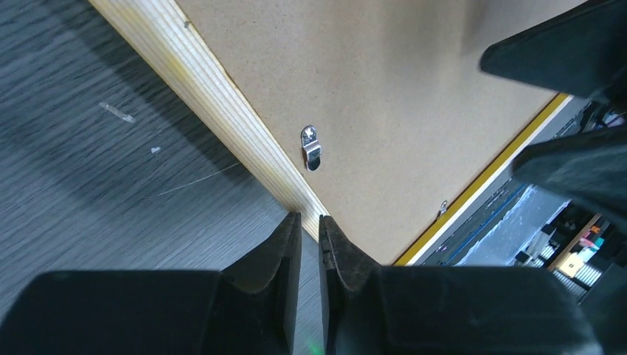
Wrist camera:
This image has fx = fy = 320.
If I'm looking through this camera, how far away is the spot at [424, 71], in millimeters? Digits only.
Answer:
168
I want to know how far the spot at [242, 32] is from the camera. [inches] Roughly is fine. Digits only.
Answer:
4
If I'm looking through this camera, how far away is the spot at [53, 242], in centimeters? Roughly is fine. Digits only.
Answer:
11
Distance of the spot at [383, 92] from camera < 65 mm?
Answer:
no
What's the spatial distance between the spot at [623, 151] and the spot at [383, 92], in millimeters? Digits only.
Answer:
93
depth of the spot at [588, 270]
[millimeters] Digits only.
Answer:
2719
